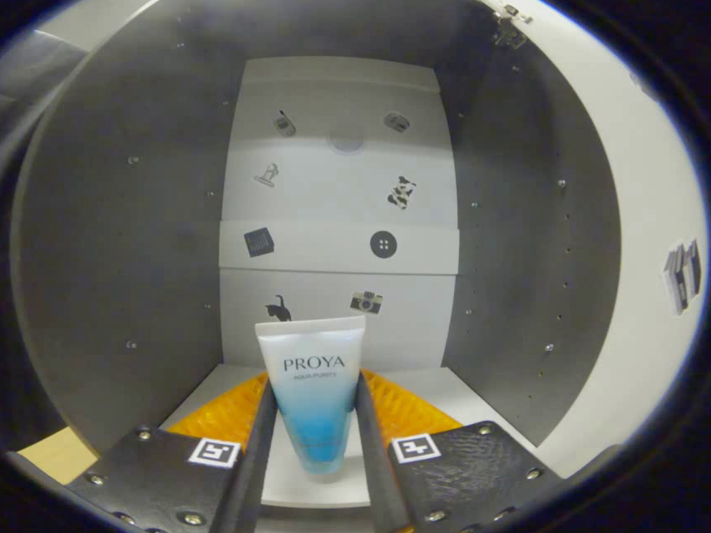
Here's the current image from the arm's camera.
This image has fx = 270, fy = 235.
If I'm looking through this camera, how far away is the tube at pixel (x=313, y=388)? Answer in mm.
Looks like 111 mm.
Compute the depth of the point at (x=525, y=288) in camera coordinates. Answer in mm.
Approximately 241 mm.
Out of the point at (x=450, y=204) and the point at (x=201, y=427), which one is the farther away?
The point at (x=450, y=204) is further.
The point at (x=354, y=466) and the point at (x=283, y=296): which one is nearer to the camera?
It looks like the point at (x=354, y=466) is nearer.
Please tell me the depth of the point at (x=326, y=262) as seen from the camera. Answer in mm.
Somewhere near 384 mm.
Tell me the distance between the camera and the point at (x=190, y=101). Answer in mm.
Roughly 199 mm.
